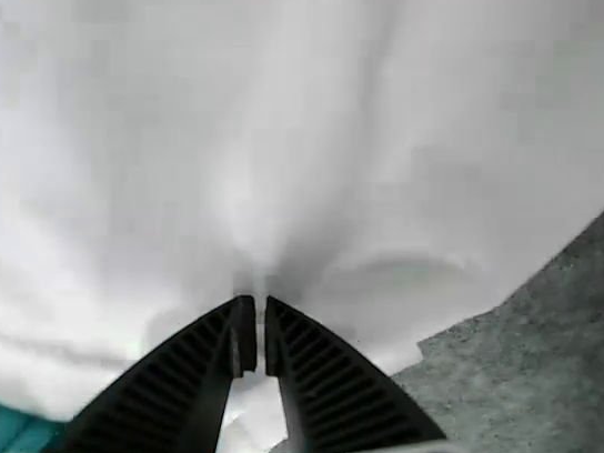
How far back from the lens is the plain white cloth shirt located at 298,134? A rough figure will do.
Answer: approx. 13 cm
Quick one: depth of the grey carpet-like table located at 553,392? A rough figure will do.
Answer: approx. 18 cm
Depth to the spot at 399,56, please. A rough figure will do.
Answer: approx. 12 cm
